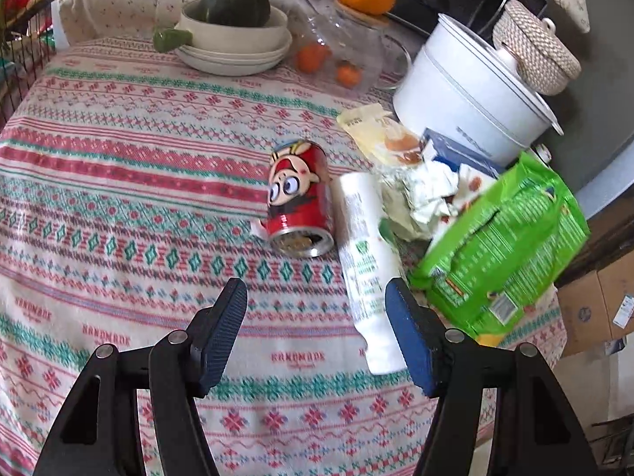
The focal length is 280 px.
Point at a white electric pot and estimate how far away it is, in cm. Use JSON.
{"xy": [458, 90], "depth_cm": 29.0}
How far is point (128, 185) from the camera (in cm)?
20.0
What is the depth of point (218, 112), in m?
0.281
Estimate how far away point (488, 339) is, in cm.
24.2
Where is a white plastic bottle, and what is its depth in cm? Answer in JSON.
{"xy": [370, 261], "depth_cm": 21.6}
